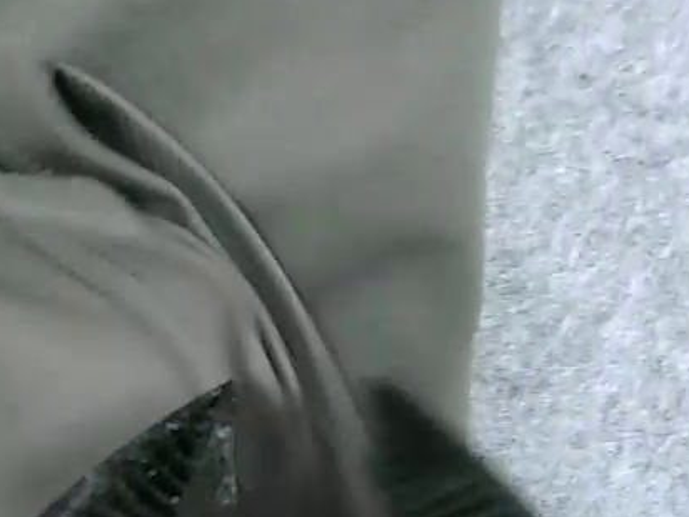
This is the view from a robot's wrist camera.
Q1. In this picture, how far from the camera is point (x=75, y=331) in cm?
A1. 14.2 centimeters

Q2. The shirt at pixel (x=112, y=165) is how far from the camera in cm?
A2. 13.6 centimeters

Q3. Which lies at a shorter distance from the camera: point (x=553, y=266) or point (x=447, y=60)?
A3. Point (x=447, y=60)

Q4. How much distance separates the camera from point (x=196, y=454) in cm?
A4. 11.0 centimeters

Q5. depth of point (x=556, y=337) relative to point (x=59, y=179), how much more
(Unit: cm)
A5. 4.4 centimeters

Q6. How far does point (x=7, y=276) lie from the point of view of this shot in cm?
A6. 13.7 centimeters

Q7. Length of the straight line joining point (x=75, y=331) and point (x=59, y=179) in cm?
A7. 2.9 centimeters

